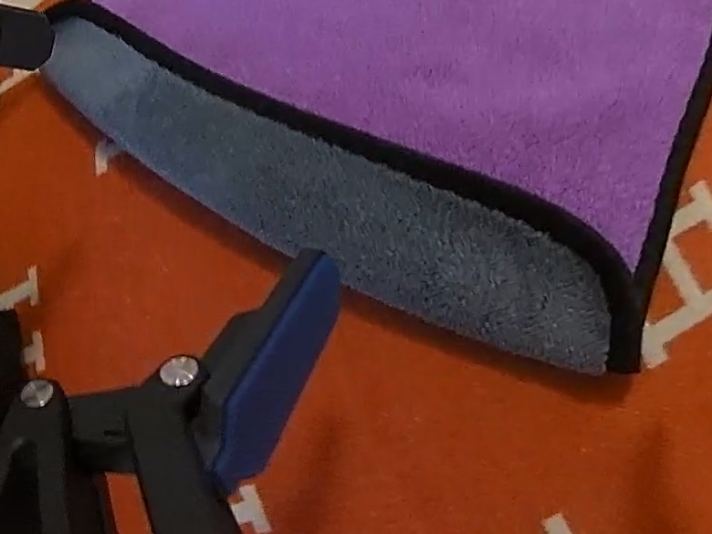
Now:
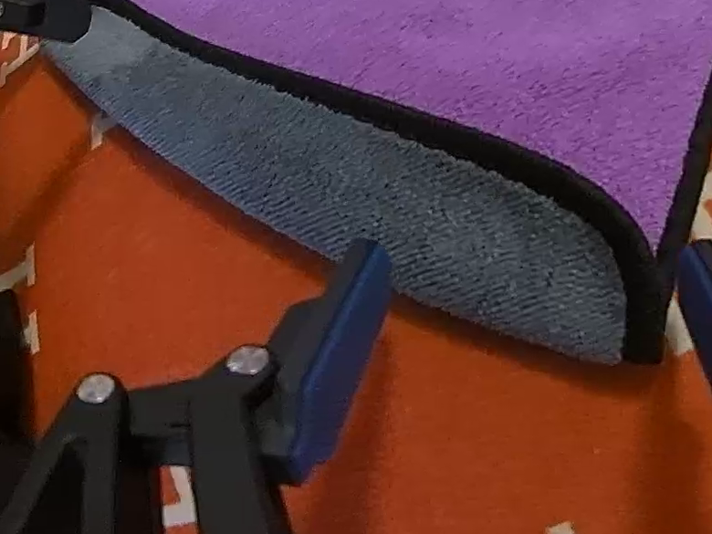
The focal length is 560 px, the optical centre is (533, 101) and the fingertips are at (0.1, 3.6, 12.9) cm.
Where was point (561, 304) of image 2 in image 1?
[554, 323]
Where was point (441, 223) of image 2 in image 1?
[449, 253]
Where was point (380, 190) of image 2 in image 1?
[394, 224]
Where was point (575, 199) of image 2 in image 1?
[567, 234]
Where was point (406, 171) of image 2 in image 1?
[418, 208]
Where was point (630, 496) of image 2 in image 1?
[614, 489]
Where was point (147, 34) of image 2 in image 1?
[157, 65]
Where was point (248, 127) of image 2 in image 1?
[265, 162]
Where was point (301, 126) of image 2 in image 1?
[318, 164]
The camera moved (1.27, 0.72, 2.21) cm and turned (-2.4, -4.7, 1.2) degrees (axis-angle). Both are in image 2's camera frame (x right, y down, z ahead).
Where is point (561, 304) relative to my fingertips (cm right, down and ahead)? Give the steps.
In image 1: (554, 323)
Lens distortion: small
With the camera's turn undone = (554, 323) rotated by (2.4, 4.7, -1.2) degrees = (604, 297)
Disparity in x = 604 - 561 = 43 px
Pixels from centre = 604 - 533 = 71 px
Depth = (focal length * move right - pixels from centre * move ahead) / disparity = (560 * 1.27 - 71 * 2.21) / 43 = (711.2 - 156.91) / 43 = 554.29 / 43 = 12.9 cm
Right of the camera: about 0.7 cm
Down from the camera: about 4.9 cm
From the fingertips = (right, down, depth) - fingertips = (0.7, 4.9, 12.9) - (0.1, 3.6, 12.9) = (0.6, 1.3, 0.0) cm
Would closing now pinch that exact spot? maybe
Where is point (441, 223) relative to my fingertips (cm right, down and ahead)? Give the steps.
In image 1: (449, 253)
Lens distortion: small
With the camera's turn undone = (449, 253) rotated by (2.4, 4.7, -1.2) degrees = (499, 228)
Disparity in x = 499 - 441 = 58 px
Pixels from centre = 499 - 533 = -34 px
Depth = (focal length * move right - pixels from centre * move ahead) / disparity = (560 * 1.27 - (-34) * 2.21) / 58 = (711.2 - (-75.14)) / 58 = 786.34 / 58 = 13.6 cm
Right of the camera = (x - centre x) * depth / focal length = (441 - 533) * 13.6 / 560 = -2.2 cm
Down from the camera = (y - centre y) * depth / focal length = (223 - 101) * 13.6 / 560 = 3.0 cm
From the fingertips = (right, down, depth) - fingertips = (-2.2, 3.0, 13.6) - (0.1, 3.6, 12.9) = (-2.3, -0.6, 0.7) cm
Would closing now pinch that exact spot? maybe
